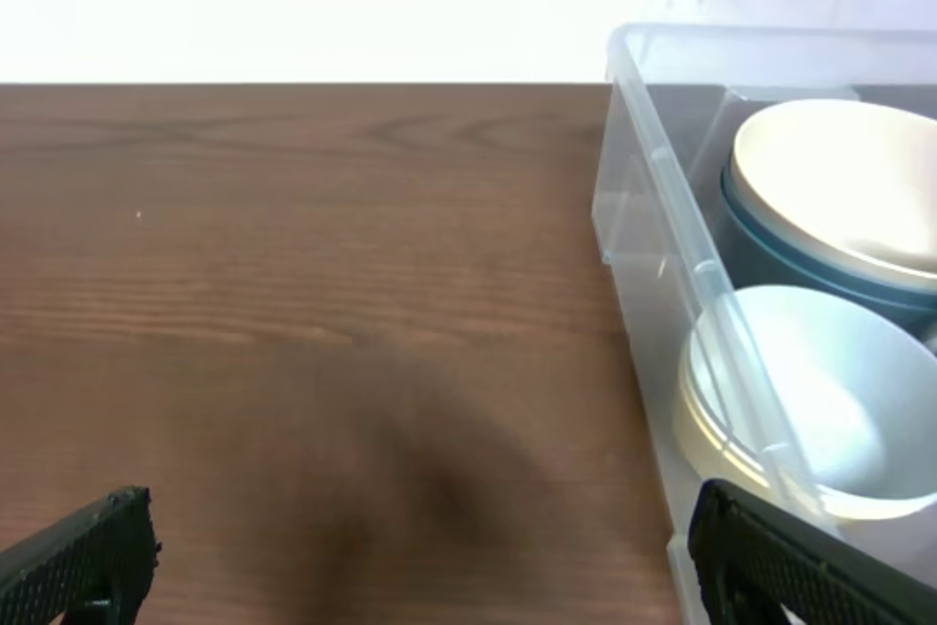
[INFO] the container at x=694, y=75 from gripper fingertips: 16 inches.
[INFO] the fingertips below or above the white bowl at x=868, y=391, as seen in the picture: Below.
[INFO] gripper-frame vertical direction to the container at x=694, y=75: Up.
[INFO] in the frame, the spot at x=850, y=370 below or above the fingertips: Above.
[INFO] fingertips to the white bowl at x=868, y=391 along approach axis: 7 inches.
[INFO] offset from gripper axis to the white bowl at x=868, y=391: 10 inches right; 4 inches down.
